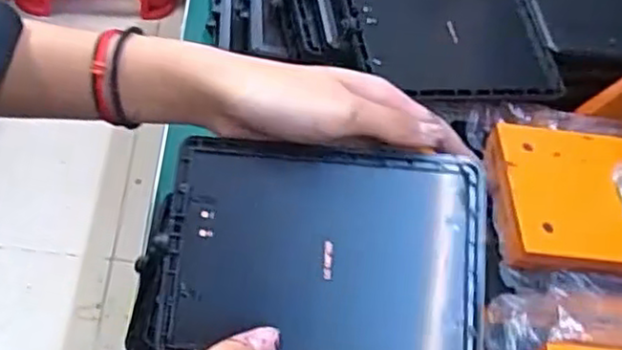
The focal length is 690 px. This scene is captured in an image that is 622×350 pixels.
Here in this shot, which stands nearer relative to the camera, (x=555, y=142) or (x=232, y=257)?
(x=232, y=257)

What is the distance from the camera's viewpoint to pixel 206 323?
14.24 inches

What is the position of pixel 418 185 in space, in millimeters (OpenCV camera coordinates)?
(56, 5, 373)

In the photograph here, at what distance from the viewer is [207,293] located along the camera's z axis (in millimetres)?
365

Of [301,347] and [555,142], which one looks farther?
[555,142]

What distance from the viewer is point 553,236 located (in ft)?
1.488

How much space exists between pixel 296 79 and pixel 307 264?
3.84 inches

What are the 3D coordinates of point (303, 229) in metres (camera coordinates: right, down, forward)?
(-0.005, 0.029, 0.370)

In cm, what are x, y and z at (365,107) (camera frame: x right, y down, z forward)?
(2.7, -3.4, 34.9)

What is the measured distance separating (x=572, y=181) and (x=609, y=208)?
2.8cm

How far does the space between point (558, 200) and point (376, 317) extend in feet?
0.595

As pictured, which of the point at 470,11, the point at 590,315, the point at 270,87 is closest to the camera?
the point at 270,87

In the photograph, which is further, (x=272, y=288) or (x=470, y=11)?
(x=470, y=11)

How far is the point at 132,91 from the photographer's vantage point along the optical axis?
35.5 centimetres

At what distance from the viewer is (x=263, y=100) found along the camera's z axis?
0.340 meters

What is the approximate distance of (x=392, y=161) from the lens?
1.230ft

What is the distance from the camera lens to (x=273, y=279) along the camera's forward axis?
1.205 ft

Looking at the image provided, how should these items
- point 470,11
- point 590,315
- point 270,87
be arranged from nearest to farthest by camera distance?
point 270,87 → point 590,315 → point 470,11

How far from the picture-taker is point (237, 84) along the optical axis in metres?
0.346

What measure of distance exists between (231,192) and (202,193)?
16 millimetres

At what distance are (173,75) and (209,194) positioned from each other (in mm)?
68

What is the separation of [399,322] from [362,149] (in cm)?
9.2

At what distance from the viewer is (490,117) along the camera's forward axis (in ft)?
1.729
